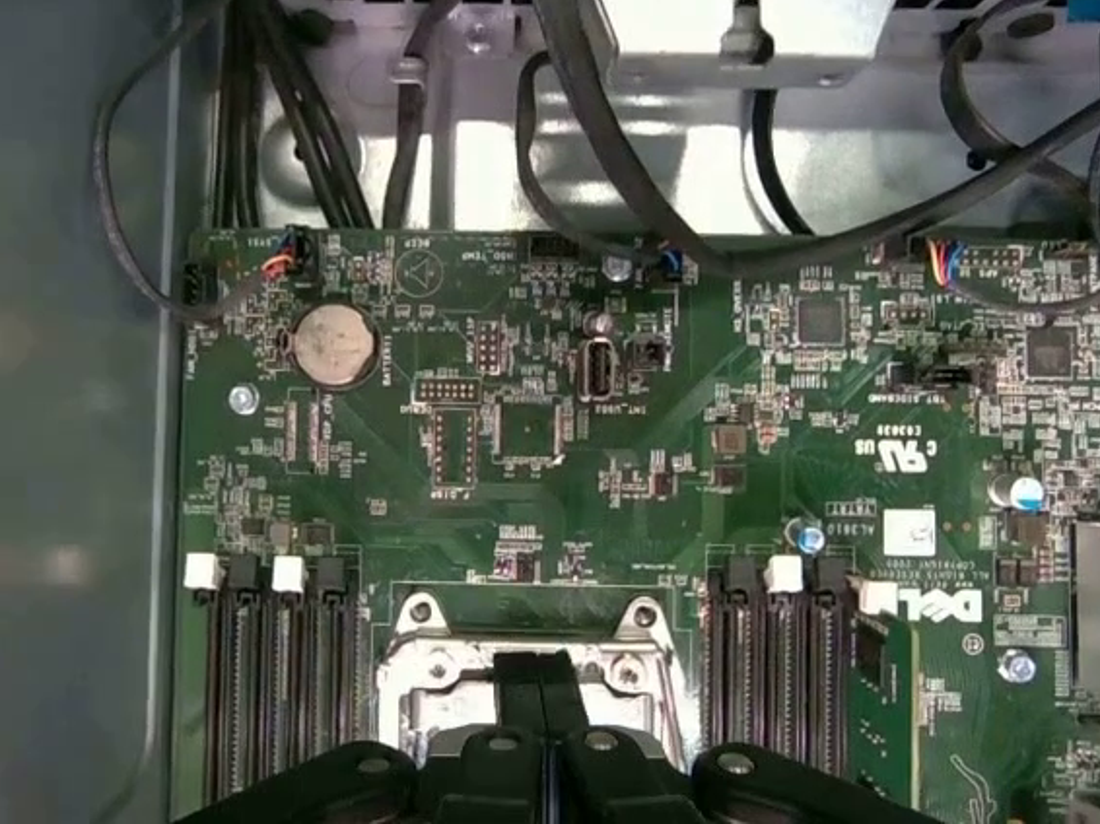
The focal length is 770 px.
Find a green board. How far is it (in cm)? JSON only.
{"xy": [508, 482], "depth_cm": 19.4}
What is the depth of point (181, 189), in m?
0.20
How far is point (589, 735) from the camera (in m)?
0.11
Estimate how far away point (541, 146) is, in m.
0.21
